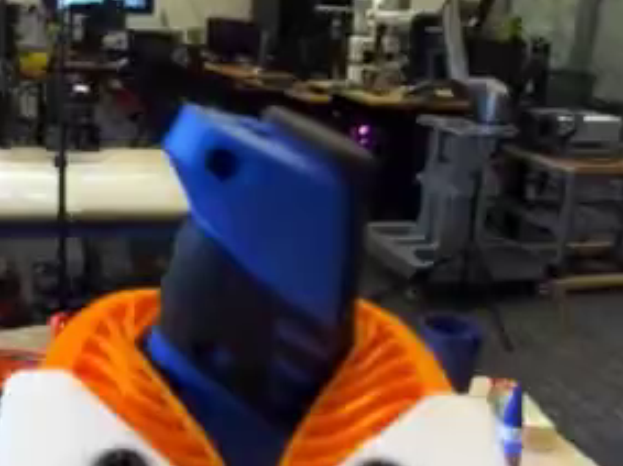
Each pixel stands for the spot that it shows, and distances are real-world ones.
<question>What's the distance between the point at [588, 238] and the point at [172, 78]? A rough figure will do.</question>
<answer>about 2.9m</answer>
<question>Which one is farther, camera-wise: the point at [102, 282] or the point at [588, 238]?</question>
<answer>the point at [588, 238]</answer>
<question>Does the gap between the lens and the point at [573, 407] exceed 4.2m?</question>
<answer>no</answer>
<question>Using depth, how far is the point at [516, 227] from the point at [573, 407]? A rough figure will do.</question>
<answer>about 2.0m</answer>
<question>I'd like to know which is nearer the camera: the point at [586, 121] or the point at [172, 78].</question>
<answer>the point at [586, 121]</answer>
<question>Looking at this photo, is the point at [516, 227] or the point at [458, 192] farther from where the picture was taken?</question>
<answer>the point at [516, 227]</answer>
